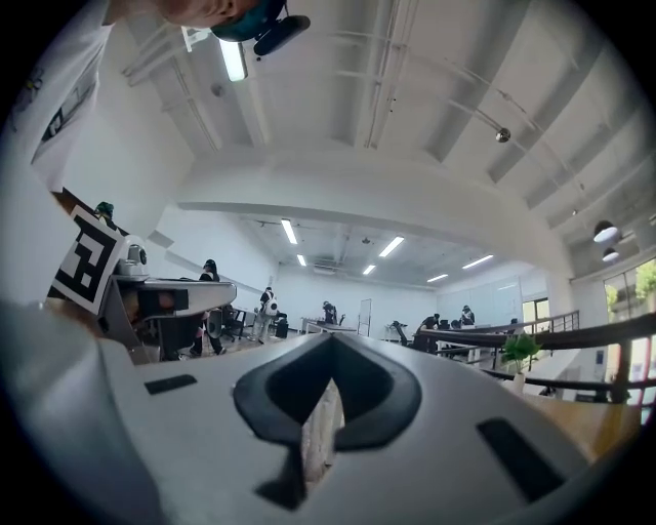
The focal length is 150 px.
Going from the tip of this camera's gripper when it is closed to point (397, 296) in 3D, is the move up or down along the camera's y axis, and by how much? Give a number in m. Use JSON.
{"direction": "down", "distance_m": 1.519}

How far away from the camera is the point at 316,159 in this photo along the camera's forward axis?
1.87 metres

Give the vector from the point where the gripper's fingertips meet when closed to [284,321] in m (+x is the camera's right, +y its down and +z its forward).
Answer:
(-1.473, 1.953, 4.642)

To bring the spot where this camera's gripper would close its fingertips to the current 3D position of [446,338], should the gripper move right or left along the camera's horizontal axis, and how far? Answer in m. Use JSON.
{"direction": "right", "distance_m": 0.938}

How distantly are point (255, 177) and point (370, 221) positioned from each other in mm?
1576

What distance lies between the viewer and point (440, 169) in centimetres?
193.7

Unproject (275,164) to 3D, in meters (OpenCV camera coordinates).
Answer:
(-0.741, -1.300, 1.844)

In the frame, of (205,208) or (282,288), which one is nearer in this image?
(205,208)

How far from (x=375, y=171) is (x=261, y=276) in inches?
195.79

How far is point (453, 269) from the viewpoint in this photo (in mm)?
5353

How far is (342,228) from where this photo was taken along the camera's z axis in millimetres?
4372

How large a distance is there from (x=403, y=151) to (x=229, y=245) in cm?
437.8

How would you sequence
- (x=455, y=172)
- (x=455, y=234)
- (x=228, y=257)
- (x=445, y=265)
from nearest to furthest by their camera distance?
(x=455, y=234) → (x=455, y=172) → (x=228, y=257) → (x=445, y=265)

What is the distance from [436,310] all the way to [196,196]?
8405 mm

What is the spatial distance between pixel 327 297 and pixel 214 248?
4.34 meters

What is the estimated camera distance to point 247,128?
5.463 feet

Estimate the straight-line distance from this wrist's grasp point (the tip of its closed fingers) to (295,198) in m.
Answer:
1.79

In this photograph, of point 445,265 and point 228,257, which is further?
point 445,265

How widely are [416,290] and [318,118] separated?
22.616 feet

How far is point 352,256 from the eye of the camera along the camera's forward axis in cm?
614.3

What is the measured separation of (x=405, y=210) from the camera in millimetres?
1672

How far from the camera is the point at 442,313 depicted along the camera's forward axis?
553.5cm

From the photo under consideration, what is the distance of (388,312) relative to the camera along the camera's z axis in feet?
19.71

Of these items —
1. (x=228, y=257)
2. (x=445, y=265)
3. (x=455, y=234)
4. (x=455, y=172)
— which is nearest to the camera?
(x=455, y=234)

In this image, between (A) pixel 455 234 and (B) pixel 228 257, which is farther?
(B) pixel 228 257

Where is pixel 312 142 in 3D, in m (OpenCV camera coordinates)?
(-0.266, -1.780, 1.991)

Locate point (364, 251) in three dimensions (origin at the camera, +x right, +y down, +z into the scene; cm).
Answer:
(128.0, -31.0, 562.6)
